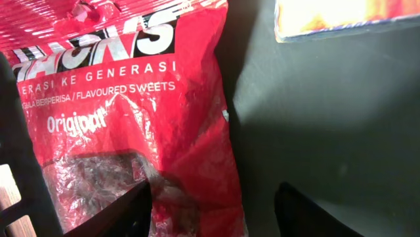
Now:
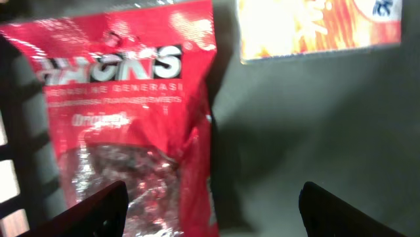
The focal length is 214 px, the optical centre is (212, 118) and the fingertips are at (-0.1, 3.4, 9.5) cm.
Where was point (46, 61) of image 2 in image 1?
[20, 53]
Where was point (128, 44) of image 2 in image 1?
[106, 15]
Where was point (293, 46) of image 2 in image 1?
[372, 8]
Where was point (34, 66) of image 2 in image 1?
[10, 61]
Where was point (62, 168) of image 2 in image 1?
[48, 183]
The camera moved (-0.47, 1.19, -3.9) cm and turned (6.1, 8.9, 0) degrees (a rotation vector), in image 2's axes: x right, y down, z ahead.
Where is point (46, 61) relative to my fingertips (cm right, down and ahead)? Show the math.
Same point in image 1: (20, 53)
Lens distortion: small
Corrected for the turn = (20, 53) rotated by (-6.1, -8.9, 0) degrees = (-43, 68)
Disparity in x = -43 - 46 = -89 px
Pixels from centre = -43 - 212 = -255 px
Depth = (focal length * move right - pixels from centre * move ahead) / disparity = (214 * (-0.47) - (-255) * (-3.9)) / (-89) = (-100.58 - 994.5) / (-89) = -1095.08 / (-89) = 12.3 cm
Right of the camera = (x - centre x) * depth / focal length = (46 - 212) * 12.3 / 214 = -9.5 cm
Down from the camera = (y - centre y) * depth / focal length = (61 - 118) * 12.3 / 214 = -3.3 cm
Offset = (right, down, depth) - fingertips = (-9.5, -3.3, 12.3) - (-0.1, 3.4, 9.5) = (-9.4, -6.7, 2.8) cm
If I closed now, would that point be between the fingertips? no
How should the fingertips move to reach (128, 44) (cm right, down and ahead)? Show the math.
Same point in image 1: (106, 15)
Lens distortion: small
Corrected for the turn = (106, 15) rotated by (-6.1, -8.9, 0) degrees = (67, 34)
Disparity in x = 67 - 128 = -61 px
Pixels from centre = 67 - 212 = -145 px
Depth = (focal length * move right - pixels from centre * move ahead) / disparity = (214 * (-0.47) - (-145) * (-3.9)) / (-61) = (-100.58 - 565.5) / (-61) = -666.08 / (-61) = 10.9 cm
Right of the camera = (x - centre x) * depth / focal length = (128 - 212) * 10.9 / 214 = -4.3 cm
Down from the camera = (y - centre y) * depth / focal length = (44 - 118) * 10.9 / 214 = -3.8 cm
Offset = (right, down, depth) - fingertips = (-4.3, -3.8, 10.9) - (-0.1, 3.4, 9.5) = (-4.2, -7.2, 1.4) cm
If I closed now, would that point be between the fingertips? no
